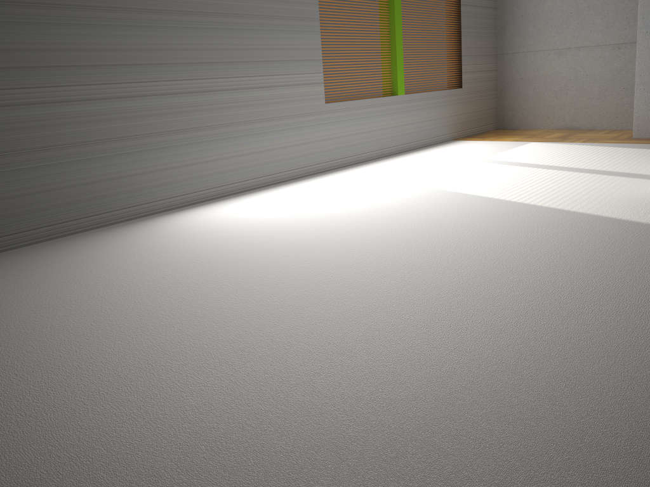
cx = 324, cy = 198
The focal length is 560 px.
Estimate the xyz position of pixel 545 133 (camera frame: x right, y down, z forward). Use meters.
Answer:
(2.94, -0.87, 7.48)

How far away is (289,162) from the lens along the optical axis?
17.0ft

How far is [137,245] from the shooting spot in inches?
132

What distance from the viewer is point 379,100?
242 inches

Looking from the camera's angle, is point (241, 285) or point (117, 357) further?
point (241, 285)

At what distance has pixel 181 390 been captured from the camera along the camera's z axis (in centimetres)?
168

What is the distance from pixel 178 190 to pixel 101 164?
64 centimetres

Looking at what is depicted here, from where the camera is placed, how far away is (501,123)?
8376 millimetres

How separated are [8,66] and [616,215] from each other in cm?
368

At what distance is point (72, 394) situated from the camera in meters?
1.71

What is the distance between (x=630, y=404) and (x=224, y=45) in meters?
3.87

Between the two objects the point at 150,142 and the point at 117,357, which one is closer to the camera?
the point at 117,357

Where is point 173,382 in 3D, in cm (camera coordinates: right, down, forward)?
(-47, 57, 174)

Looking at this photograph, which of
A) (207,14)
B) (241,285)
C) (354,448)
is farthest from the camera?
(207,14)

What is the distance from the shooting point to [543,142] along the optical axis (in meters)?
6.62

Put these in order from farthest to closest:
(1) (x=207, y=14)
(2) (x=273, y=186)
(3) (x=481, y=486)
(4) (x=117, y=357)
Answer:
(2) (x=273, y=186)
(1) (x=207, y=14)
(4) (x=117, y=357)
(3) (x=481, y=486)

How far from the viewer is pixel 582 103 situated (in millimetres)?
7572

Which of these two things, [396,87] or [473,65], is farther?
[473,65]

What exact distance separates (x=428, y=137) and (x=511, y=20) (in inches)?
96.9

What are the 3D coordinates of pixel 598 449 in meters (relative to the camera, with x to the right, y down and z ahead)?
(0.64, 0.58, 1.30)

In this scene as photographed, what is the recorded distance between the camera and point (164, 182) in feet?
13.8

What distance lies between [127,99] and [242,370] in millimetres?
2707

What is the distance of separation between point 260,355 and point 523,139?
591 cm
